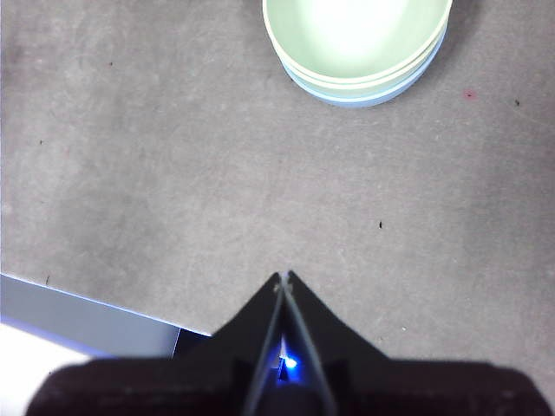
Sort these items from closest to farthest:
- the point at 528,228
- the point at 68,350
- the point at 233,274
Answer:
the point at 528,228, the point at 233,274, the point at 68,350

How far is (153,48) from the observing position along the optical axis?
0.43m

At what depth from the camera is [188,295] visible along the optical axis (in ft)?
1.22

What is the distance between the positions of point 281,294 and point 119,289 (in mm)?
329

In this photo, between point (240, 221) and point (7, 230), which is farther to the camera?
point (7, 230)

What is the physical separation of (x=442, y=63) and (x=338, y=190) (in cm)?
14.2

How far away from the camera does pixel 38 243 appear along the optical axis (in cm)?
42.6

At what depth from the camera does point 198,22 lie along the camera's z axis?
1.374ft

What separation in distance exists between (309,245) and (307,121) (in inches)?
4.60

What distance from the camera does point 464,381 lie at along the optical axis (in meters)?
0.06

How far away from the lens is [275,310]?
102 mm

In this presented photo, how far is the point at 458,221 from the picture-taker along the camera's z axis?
32.0 centimetres

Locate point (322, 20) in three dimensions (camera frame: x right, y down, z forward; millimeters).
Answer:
(36, -180, 378)

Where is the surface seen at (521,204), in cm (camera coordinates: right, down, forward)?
(18.7, -0.2, 31.0)

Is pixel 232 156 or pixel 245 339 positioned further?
pixel 232 156

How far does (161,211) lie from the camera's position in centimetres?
39.3

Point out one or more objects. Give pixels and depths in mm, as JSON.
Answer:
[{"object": "table", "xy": [156, 174], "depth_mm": 401}]

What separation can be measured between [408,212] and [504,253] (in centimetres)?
7.8
